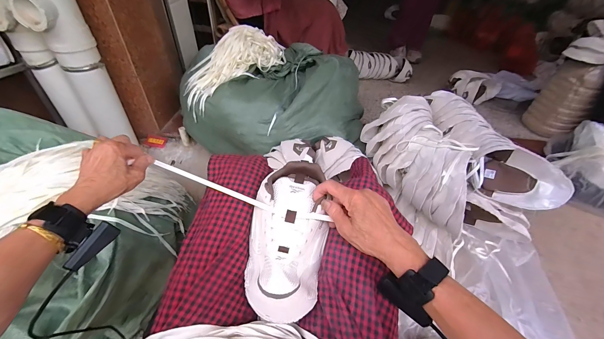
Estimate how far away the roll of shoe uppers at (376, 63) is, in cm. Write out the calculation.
Edges: (349, 57), (411, 64)
Physical size ≈ 37.2 cm
Size in pixels = √((411 - 349)² + (64 - 57)²) = 62 px
Focal length ≈ 260 px
Distance = focal length × physical size / size in pixels = 260 × 37.2 / 62 = 156.0 cm
